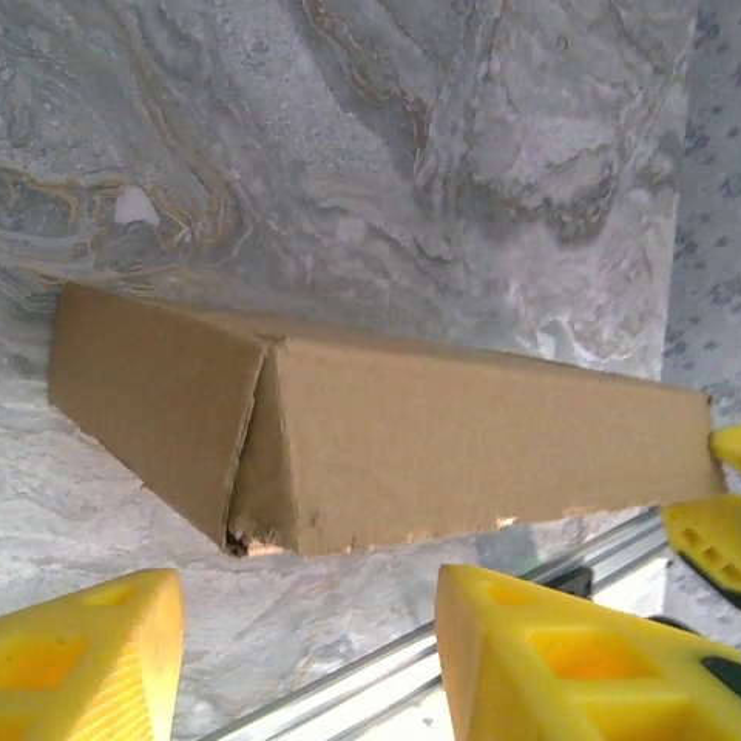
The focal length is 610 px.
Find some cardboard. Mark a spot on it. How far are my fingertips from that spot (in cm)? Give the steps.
Where the fingertips would meet: pixel (306, 599), depth ≈ 9.3 cm
Cardboard: pixel (306, 439), depth ≈ 13.9 cm
Ahead = object depth − fingertip depth = 13.9 − 9.3 = 4.6 cm
Right of the fingertips ≈ 0.1 cm
Down from the fingertips ≈ -2.0 cm
Total distance = √(ahead² + right² + down²) = √(4.6² + 0.1² + (-2.0)²) = 5.0 cm
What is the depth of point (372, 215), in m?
0.368
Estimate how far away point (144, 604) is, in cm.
7.6
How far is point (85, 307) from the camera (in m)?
0.235
